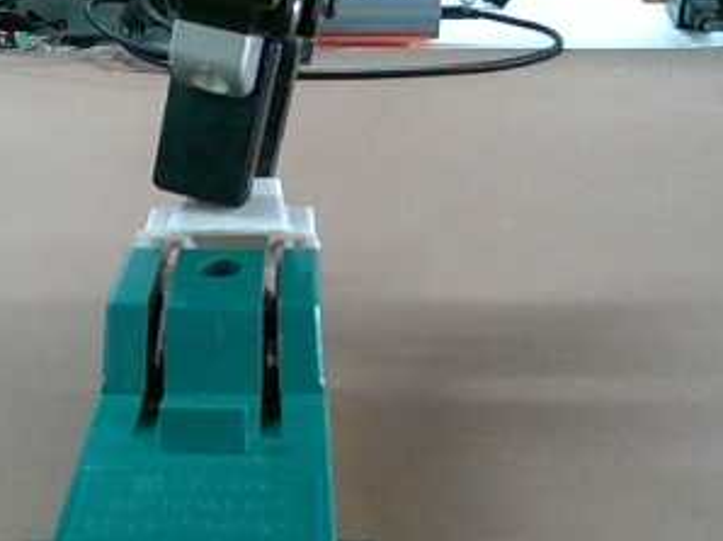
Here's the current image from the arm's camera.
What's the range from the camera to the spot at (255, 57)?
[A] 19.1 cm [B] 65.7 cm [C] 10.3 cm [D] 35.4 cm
[A]
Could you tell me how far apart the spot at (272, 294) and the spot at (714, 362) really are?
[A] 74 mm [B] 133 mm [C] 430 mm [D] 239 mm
[B]
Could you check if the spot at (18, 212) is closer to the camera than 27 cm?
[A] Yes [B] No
[B]
